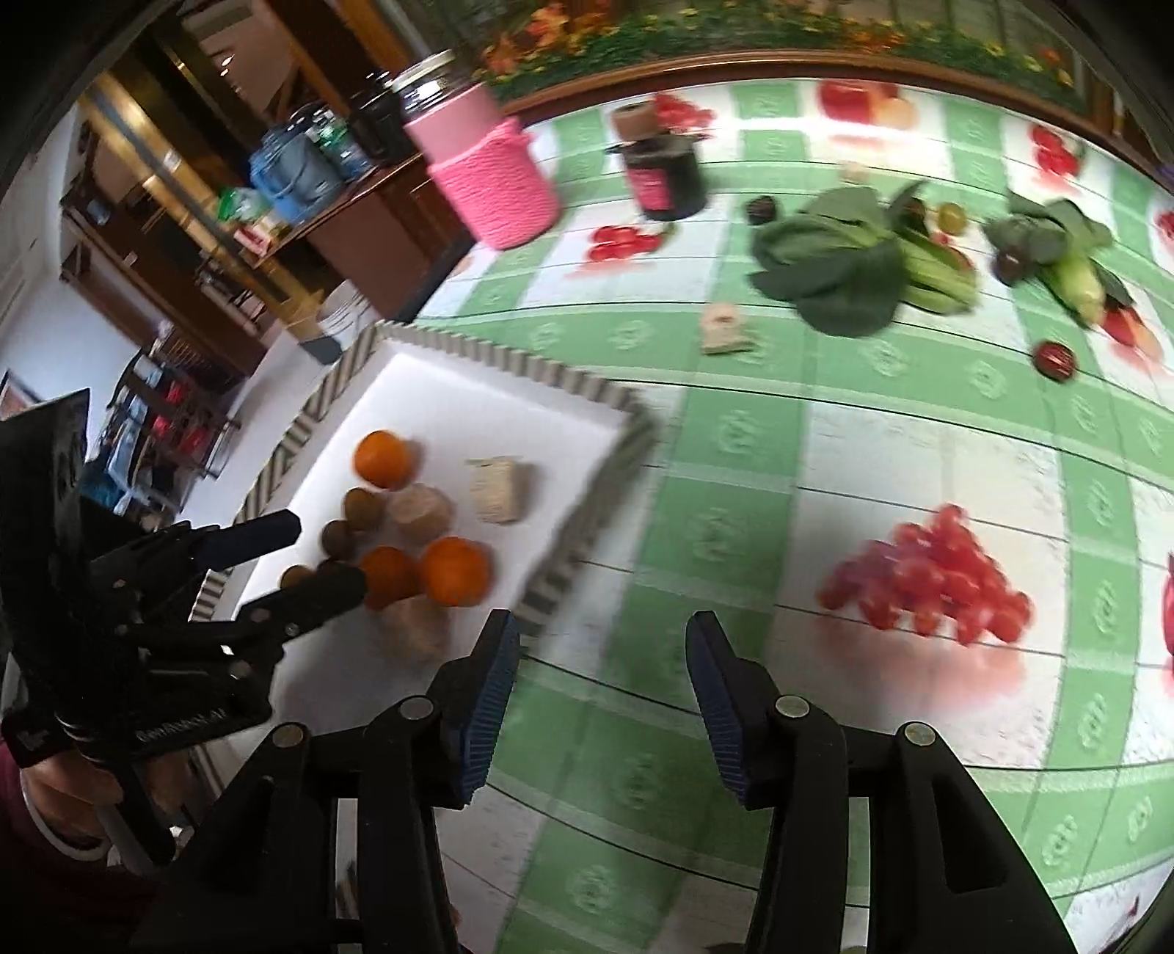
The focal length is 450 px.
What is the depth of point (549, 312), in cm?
27.5
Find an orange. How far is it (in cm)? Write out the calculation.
Position in the image: (454, 564)
Edge pixels: (456, 537), (456, 605)
Apparent span = 605 − 537 = 68 px
Actual span ≈ 2.9 cm
Distance = focal length × actual span ÷ apparent span = 450 × 2.9 ÷ 68 = 19.2 cm
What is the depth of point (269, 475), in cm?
25.0
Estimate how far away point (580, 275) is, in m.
0.283
